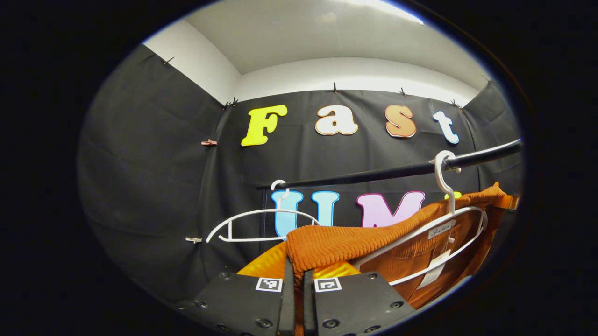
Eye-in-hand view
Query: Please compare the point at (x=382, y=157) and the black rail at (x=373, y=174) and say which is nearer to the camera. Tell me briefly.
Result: I'd say the black rail at (x=373, y=174).
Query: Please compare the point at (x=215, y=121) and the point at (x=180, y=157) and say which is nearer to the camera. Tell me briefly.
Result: I'd say the point at (x=180, y=157).
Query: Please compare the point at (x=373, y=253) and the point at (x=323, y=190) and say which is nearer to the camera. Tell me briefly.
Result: I'd say the point at (x=373, y=253).
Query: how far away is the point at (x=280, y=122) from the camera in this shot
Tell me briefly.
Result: 87.6 centimeters or so.
